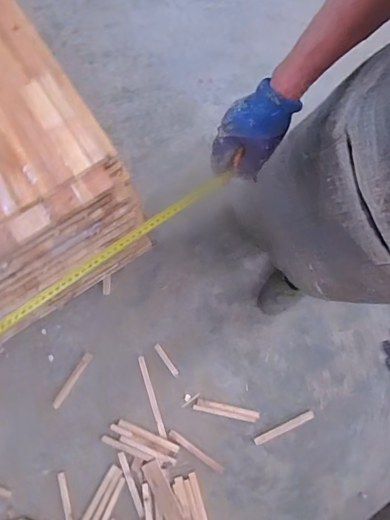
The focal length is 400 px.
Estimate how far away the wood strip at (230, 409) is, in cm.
118.2
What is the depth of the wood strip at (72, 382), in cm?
121.3
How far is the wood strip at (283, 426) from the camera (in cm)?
118.2
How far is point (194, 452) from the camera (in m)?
1.16
